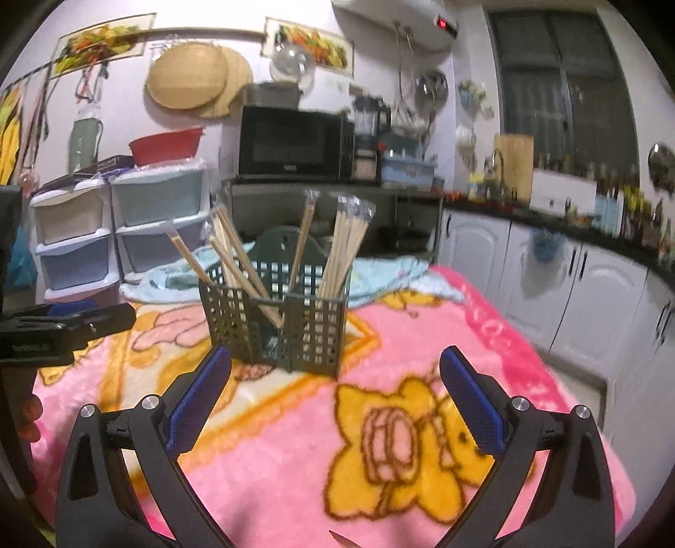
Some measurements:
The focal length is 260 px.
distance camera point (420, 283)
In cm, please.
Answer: Its depth is about 58.2 cm.
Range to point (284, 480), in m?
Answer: Point (284, 480) sits about 0.163 m away.
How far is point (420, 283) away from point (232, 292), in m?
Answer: 0.437 m
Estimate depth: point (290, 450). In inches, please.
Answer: Looks like 7.7 in.
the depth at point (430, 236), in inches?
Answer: Its depth is about 58.8 in.
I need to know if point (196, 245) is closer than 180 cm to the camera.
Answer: Yep
